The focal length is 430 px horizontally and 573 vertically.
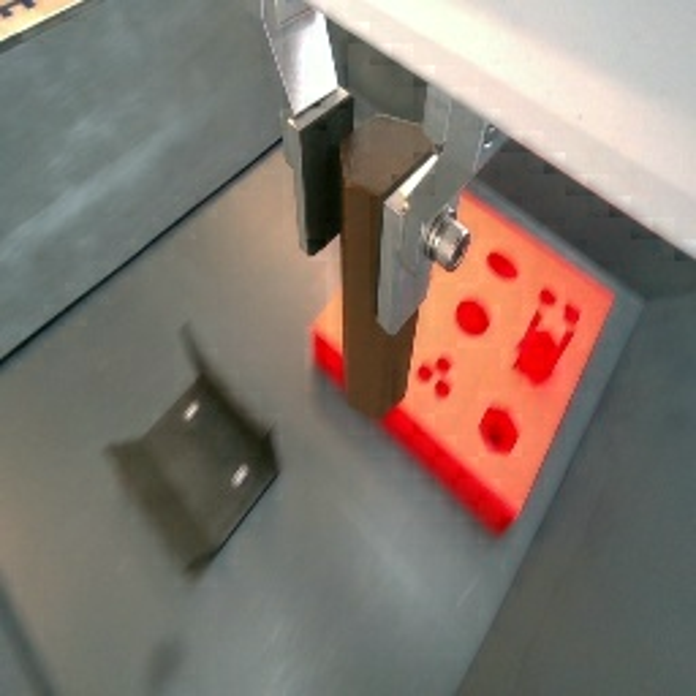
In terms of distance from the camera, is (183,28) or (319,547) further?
(183,28)

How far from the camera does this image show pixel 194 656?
0.349 m

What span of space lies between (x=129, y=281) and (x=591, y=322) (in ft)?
1.724

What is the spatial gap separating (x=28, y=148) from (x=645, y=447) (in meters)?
0.670

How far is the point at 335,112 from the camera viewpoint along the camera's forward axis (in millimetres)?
131

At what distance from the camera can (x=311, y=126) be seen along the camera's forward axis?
129 mm

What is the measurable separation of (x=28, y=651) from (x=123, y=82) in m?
0.463

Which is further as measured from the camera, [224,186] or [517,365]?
[224,186]

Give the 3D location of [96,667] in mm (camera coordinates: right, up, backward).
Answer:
(-200, -197, -345)

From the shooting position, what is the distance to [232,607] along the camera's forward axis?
365mm

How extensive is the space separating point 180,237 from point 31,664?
1.195 ft

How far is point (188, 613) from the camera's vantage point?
362 mm

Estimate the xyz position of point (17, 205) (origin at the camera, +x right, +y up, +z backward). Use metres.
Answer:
(-0.356, 0.118, -0.464)

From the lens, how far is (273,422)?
43.9 cm

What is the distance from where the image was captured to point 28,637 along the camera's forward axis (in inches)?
13.90

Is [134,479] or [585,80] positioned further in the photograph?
[134,479]

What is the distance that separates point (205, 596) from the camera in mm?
368

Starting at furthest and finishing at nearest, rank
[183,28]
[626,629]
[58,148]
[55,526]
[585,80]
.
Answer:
[183,28]
[58,148]
[55,526]
[626,629]
[585,80]

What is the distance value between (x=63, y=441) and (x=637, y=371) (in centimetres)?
59.8

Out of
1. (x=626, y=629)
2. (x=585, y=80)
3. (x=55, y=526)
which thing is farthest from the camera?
(x=55, y=526)

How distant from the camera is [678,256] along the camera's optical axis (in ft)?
1.529

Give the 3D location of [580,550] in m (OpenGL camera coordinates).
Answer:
(0.201, -0.128, -0.352)

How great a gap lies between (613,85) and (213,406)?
16.42 inches
